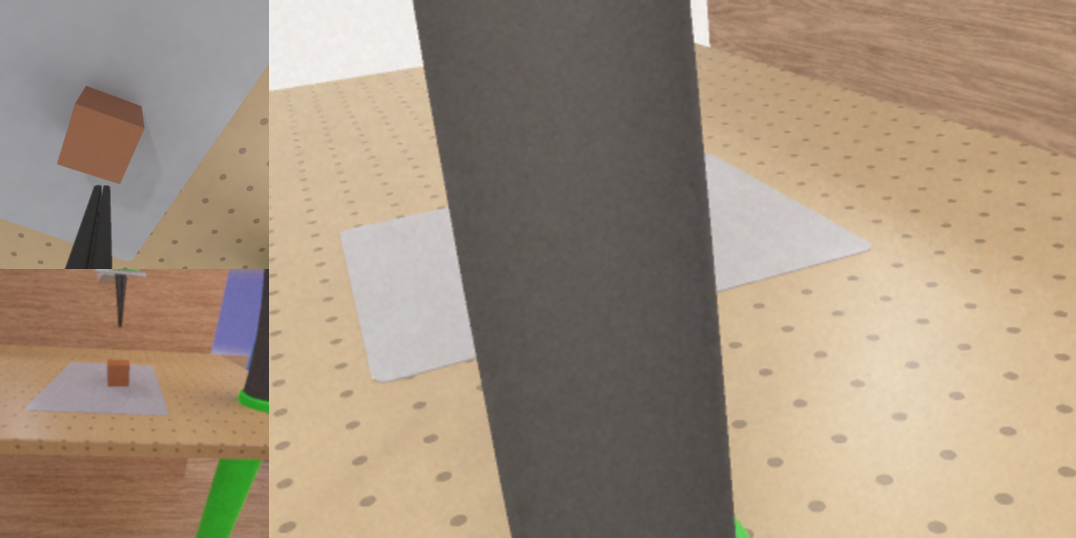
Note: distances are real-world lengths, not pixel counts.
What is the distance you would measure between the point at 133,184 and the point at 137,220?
1.92 inches

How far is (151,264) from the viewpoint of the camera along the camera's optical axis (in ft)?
1.041

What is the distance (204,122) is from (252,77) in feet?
0.177

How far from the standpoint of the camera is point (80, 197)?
27.3 cm

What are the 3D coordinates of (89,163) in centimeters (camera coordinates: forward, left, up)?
(19.7, 3.4, -2.2)

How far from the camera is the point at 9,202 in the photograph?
10.79 inches

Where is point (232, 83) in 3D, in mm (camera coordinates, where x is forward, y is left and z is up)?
(227, -84, 44)

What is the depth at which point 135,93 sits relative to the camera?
0.750 ft

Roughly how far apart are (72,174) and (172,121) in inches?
4.46

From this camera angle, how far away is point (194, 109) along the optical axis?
0.236 meters

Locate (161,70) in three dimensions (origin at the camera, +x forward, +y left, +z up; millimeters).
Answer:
(221, -23, 53)

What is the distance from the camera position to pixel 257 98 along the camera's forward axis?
0.769ft

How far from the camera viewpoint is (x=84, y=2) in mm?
199

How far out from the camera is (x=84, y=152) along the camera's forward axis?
0.193 metres

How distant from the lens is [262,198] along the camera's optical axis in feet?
0.915
